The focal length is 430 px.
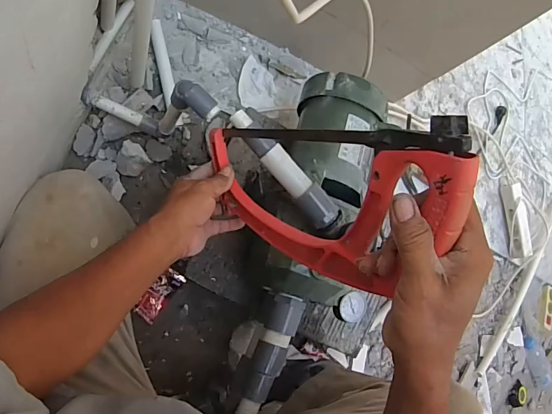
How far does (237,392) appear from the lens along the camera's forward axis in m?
0.631

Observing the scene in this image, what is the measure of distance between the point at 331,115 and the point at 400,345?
448 millimetres

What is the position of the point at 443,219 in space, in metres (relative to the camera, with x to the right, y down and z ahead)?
(0.116, 0.010, 0.280)

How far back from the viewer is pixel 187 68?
2.705 feet

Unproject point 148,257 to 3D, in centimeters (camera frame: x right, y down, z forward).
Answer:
(-13.2, 5.4, 43.4)

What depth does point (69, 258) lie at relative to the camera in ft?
1.670

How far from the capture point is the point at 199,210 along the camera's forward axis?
485 mm

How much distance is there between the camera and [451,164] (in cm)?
26.6

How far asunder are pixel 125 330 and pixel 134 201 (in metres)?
0.319

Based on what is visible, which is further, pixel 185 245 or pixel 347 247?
pixel 185 245

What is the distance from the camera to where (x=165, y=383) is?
2.540 ft

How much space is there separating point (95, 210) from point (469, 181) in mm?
478

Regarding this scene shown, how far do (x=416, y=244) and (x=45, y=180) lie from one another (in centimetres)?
51.9

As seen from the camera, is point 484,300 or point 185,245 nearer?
point 185,245

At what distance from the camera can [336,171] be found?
0.639 metres

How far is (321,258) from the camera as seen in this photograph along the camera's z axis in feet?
1.346

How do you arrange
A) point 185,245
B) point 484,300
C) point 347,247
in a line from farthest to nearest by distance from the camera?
point 484,300 → point 185,245 → point 347,247

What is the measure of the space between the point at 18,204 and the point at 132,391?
30.7cm

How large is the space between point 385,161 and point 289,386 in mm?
631

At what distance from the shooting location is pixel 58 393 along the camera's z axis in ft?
1.324

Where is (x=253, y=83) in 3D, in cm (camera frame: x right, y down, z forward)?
(-4.3, -25.2, 86.4)

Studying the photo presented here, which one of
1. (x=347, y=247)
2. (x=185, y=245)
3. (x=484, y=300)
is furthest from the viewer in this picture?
(x=484, y=300)
